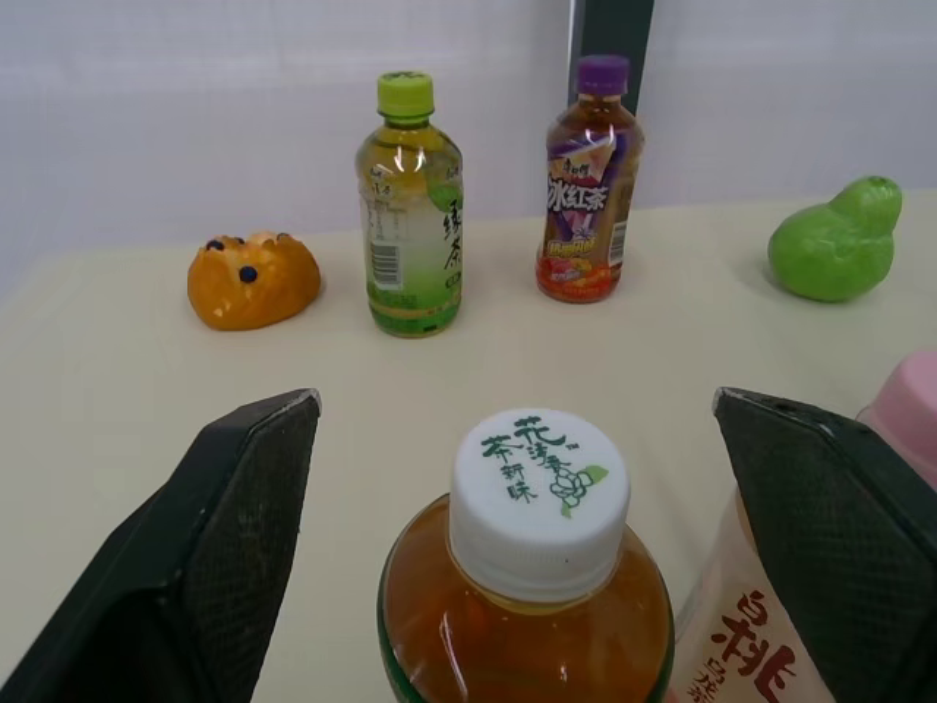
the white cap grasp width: 27 mm
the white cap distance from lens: 86 mm
